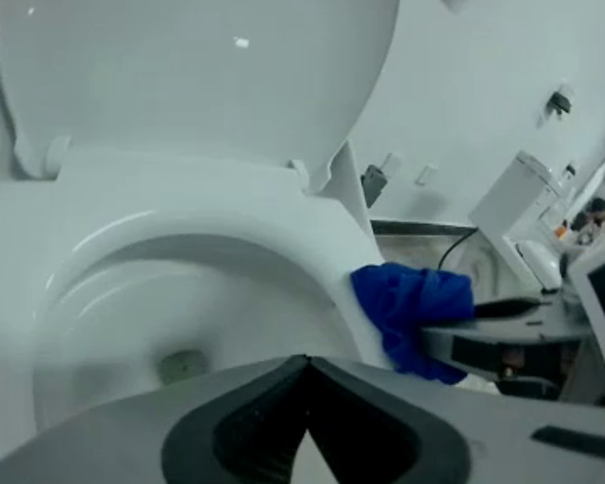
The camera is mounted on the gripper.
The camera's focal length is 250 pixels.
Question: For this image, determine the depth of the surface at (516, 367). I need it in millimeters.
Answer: Maybe 110 mm.

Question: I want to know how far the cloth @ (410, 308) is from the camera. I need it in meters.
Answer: 0.177 m from the camera.

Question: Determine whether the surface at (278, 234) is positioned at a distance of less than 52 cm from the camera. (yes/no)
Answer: yes

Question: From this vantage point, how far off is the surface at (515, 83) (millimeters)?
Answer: It's about 717 mm away.

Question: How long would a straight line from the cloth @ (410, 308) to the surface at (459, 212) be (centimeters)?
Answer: Roughly 147.3 cm.

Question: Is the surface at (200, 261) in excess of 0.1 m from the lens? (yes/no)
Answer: yes

